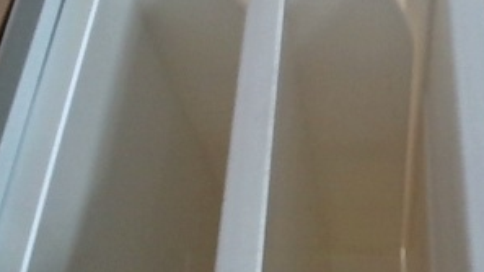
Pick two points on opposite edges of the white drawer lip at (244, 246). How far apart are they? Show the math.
Physical span ≈ 1.2 cm
Edge pixels: (218, 244), (265, 249)
Span in pixels = √((265 - 218)² + (249 - 244)²) = 47 px
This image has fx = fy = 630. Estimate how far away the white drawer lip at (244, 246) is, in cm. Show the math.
Depth = focal length · physical span / span in pixels = 630 · 1.2 / 47 = 16.1 cm
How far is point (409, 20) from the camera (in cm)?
27.4
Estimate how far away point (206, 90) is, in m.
0.311
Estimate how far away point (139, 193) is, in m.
0.262
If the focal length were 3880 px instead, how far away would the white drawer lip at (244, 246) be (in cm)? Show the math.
Depth = focal length · physical span / span in pixels = 3880 · 1.2 / 47 = 99.1 cm
